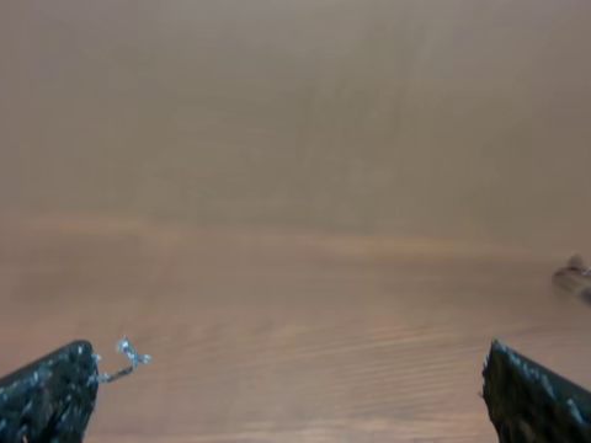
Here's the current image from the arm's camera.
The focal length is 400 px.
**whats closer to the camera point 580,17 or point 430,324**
point 430,324

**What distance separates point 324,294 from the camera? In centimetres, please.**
48.9

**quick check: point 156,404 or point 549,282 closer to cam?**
point 156,404

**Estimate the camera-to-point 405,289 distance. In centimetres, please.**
53.1

